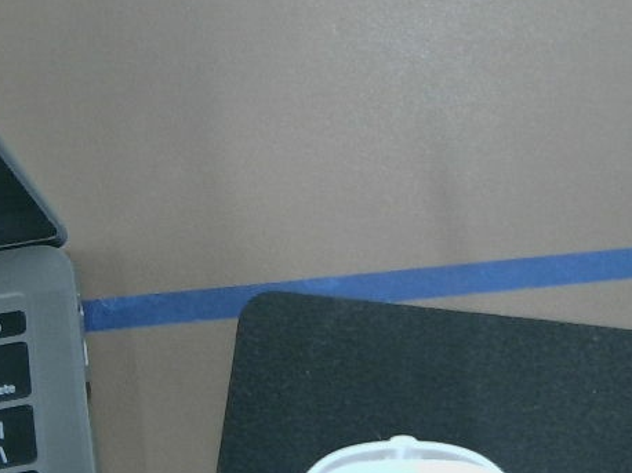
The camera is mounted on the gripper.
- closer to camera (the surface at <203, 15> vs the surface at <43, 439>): the surface at <43, 439>
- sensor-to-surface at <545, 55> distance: 22.0 centimetres
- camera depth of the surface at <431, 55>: 22.1 centimetres
